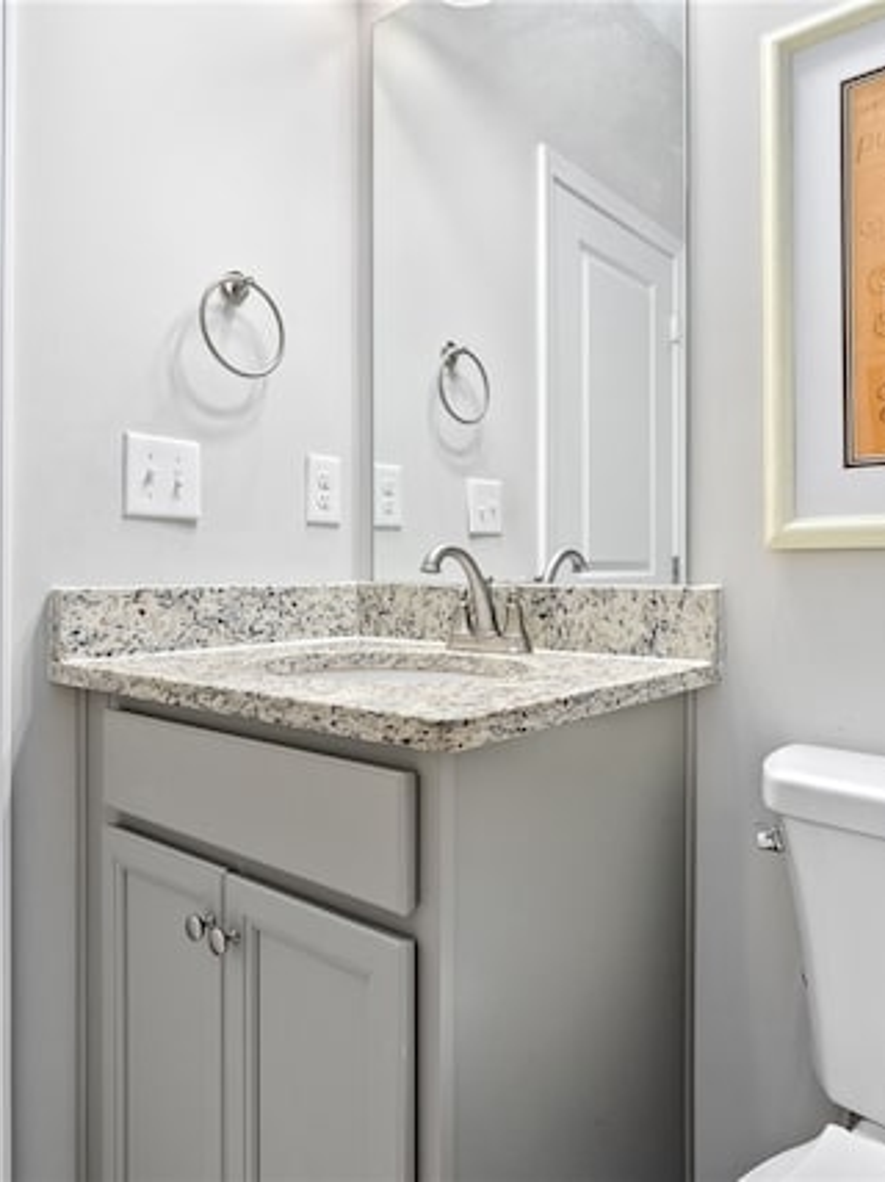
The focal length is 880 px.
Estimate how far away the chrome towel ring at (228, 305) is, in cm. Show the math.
Opposite edges: (243, 272), (243, 380)
Physical span ≈ 16.6 cm
Apparent span = 380 − 272 = 108 px
Distance = focal length × physical span / apparent span = 880 × 16.6 / 108 = 135.3 cm
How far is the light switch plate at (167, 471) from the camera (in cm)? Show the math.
Opposite edges: (162, 435), (162, 520)
Physical span ≈ 12.4 cm
Apparent span = 520 − 435 = 85 px
Distance = focal length × physical span / apparent span = 880 × 12.4 / 85 = 128.4 cm
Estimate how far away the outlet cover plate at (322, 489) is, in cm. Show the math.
Opposite edges: (324, 453), (323, 526)
Physical span ≈ 12.4 cm
Apparent span = √((324 − 323)² + (526 − 453)²) = 73 px
Distance = focal length × physical span / apparent span = 880 × 12.4 / 73 = 149.5 cm
